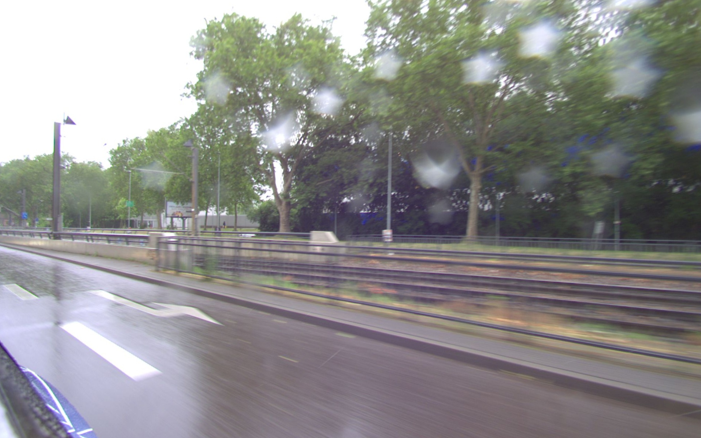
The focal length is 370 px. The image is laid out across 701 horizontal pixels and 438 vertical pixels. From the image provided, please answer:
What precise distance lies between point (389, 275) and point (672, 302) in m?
7.01

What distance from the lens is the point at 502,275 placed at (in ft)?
41.0

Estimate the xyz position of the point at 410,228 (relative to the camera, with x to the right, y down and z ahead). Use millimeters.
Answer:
(6304, 960, 38581)

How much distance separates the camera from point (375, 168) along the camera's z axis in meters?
32.9

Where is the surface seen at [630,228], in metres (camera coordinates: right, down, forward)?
(21.30, 0.71, 28.18)

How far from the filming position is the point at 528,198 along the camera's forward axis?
37070 millimetres

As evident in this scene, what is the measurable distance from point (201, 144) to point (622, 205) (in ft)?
144

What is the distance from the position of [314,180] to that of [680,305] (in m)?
38.3

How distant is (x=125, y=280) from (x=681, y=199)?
3387 cm

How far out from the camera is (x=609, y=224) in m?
29.5

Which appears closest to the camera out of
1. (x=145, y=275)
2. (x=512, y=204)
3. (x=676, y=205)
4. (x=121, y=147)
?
(x=145, y=275)

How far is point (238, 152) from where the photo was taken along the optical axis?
1479 inches

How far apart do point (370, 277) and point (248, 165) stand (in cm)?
3309

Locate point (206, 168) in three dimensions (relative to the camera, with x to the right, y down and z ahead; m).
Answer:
(-17.03, -5.80, 42.89)

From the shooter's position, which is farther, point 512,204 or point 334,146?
point 334,146

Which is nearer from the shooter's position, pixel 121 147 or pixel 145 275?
pixel 145 275

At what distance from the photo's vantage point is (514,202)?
3267cm

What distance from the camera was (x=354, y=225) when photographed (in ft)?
151

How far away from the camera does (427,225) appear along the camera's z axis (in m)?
40.1

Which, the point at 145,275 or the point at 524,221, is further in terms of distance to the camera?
the point at 524,221

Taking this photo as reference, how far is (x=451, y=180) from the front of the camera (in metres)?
35.5

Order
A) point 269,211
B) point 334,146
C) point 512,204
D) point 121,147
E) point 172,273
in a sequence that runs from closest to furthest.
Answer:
point 172,273 < point 512,204 < point 334,146 < point 269,211 < point 121,147

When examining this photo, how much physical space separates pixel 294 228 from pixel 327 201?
615 centimetres
